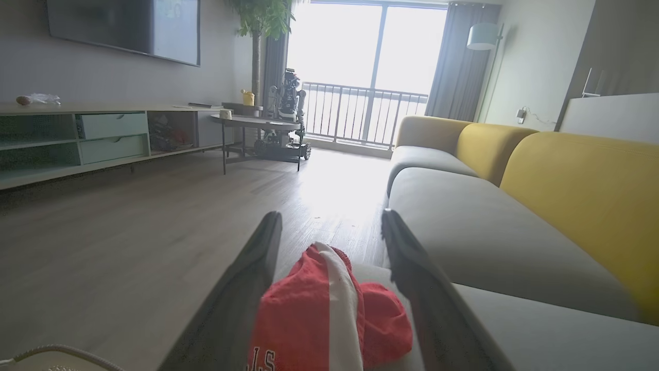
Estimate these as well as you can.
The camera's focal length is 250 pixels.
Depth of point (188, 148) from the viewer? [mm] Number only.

2212

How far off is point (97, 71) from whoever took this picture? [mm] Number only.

1677

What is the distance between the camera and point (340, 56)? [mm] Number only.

3799

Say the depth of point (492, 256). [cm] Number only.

61.6

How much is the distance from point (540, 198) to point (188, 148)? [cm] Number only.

249.1

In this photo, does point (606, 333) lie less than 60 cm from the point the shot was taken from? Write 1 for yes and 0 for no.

1

